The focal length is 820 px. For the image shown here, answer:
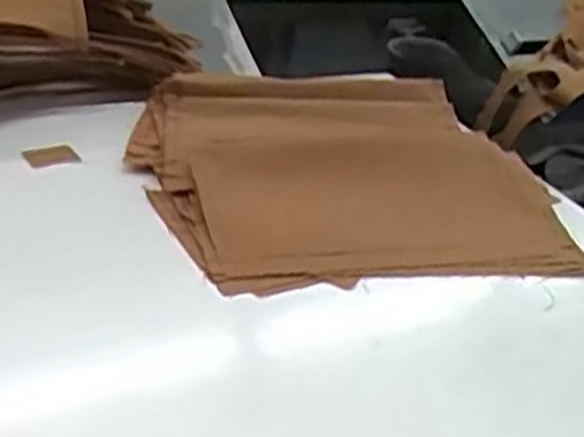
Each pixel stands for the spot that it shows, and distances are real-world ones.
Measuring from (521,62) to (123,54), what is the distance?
59.9 cm

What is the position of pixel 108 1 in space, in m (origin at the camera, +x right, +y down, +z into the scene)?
(-0.136, -0.161, 0.604)

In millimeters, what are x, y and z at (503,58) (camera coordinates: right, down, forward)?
(267, -203, 1039)

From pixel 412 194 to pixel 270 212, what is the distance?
100 mm

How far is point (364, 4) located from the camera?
106.3cm

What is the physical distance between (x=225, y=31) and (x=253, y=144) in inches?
15.18

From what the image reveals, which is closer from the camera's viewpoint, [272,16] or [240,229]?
[240,229]

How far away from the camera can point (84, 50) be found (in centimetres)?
57.1

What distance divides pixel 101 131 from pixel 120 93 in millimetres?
50

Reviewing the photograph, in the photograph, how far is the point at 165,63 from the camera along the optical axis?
624 millimetres

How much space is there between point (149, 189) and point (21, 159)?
86 mm

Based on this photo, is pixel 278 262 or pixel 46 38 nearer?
pixel 278 262

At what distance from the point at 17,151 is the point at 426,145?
276 mm

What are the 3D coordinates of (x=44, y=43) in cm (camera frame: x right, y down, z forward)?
(-17.0, -12.0, 55.5)

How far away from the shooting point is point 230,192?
48.9 centimetres

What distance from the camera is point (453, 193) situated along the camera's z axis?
53.1 cm

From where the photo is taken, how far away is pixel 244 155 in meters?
0.510

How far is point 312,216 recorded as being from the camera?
48.6cm

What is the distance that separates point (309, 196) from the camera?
0.498 metres

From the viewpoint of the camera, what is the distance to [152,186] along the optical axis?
0.511 m

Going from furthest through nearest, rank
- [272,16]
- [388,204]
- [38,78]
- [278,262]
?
1. [272,16]
2. [38,78]
3. [388,204]
4. [278,262]

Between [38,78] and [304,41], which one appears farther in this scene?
[304,41]

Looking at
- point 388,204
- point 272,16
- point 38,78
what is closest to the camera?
point 388,204
